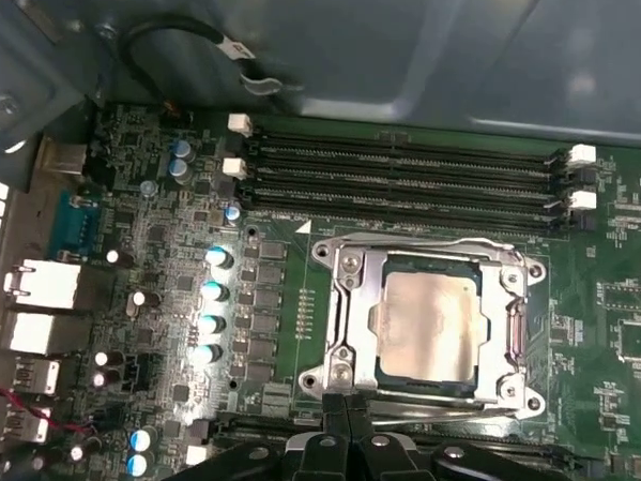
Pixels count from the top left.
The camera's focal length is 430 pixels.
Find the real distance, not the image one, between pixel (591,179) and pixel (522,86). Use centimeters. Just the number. 5
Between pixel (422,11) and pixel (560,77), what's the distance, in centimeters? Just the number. 6
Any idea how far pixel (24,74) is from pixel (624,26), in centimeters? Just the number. 18
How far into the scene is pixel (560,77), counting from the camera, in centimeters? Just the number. 16
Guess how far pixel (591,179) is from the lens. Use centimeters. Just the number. 18
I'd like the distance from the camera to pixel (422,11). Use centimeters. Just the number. 13
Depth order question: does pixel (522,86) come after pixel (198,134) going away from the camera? No
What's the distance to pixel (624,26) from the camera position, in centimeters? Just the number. 13
